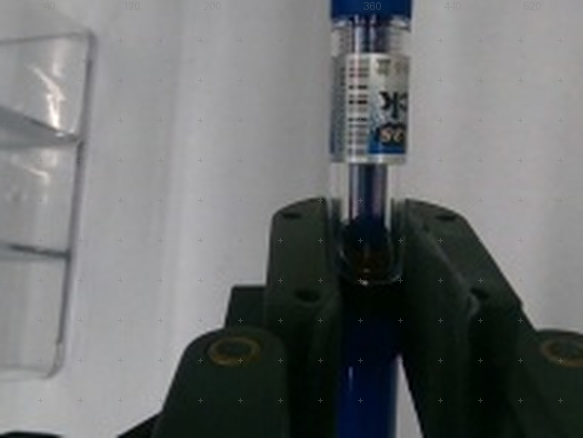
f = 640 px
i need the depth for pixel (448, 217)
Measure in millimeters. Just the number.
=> 97
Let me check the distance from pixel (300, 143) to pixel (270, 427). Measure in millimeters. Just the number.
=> 151
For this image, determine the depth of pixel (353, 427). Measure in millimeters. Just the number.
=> 95
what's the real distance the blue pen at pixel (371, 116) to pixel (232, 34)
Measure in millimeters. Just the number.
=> 147
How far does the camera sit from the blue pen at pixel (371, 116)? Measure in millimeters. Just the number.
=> 85
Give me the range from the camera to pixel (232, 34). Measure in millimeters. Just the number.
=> 220
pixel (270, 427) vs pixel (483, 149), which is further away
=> pixel (483, 149)
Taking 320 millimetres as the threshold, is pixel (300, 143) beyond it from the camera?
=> nope
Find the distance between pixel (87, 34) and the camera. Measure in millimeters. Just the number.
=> 241
